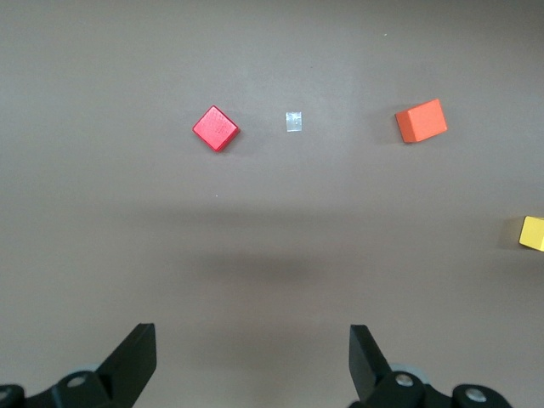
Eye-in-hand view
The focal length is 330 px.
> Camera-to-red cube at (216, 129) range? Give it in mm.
Roughly 492 millimetres.
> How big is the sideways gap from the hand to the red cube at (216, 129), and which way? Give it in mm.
Close to 77 millimetres to the left.
